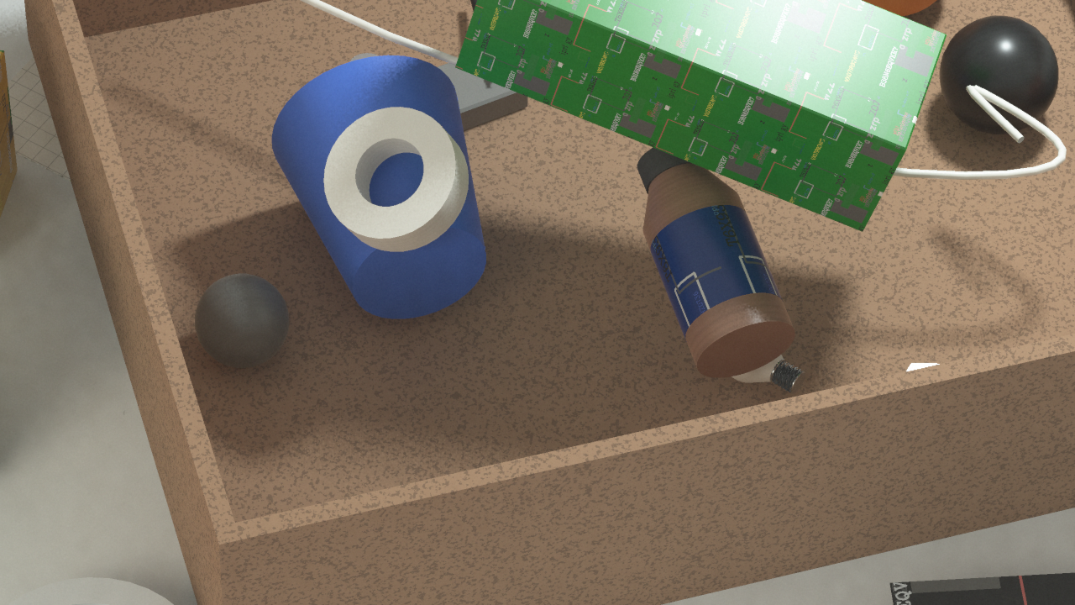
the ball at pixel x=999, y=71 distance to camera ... 1.88 meters.
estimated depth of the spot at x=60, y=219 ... 1.87 meters.
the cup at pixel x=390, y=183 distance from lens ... 1.79 meters.
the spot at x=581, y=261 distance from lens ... 1.86 meters.
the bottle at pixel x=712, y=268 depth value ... 1.77 meters.
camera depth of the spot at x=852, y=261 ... 1.87 meters.
